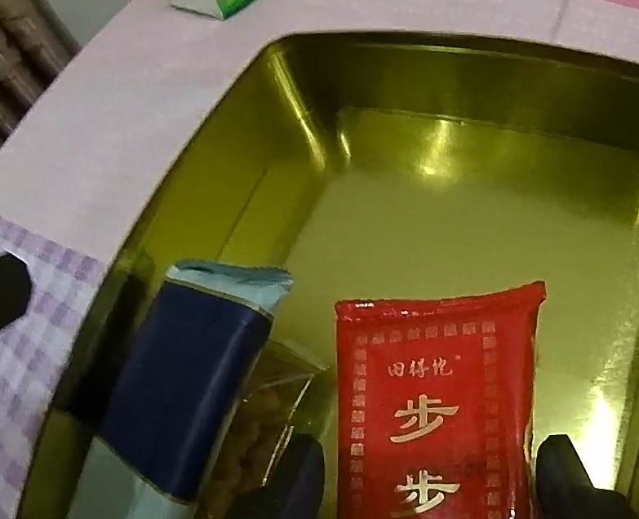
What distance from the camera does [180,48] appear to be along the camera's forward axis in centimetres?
34.1

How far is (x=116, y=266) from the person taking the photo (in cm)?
17.0

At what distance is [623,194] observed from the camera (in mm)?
167

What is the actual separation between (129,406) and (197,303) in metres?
0.04

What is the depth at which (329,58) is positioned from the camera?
0.21 meters

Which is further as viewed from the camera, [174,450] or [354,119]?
[354,119]

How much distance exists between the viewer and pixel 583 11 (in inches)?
9.10

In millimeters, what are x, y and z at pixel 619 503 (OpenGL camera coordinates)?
(53, -44, -71)

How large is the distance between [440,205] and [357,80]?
6.9cm

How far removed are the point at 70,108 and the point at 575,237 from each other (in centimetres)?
37.8

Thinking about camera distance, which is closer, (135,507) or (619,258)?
(135,507)

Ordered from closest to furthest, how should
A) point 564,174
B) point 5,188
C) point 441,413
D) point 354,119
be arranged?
point 441,413, point 564,174, point 354,119, point 5,188

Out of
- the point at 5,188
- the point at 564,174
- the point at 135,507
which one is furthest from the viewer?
the point at 5,188

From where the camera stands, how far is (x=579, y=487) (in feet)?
0.26

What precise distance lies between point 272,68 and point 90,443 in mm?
168

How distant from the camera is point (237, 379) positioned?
143mm

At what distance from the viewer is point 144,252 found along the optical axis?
0.18 m

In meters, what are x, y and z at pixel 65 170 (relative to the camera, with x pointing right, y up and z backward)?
(-0.177, 0.064, -0.313)

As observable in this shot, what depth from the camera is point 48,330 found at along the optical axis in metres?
0.24

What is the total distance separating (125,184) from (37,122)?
0.628 ft

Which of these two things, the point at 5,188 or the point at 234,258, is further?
the point at 5,188

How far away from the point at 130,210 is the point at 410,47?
163 mm

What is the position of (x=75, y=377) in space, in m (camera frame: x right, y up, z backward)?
(-0.087, -0.037, -0.159)
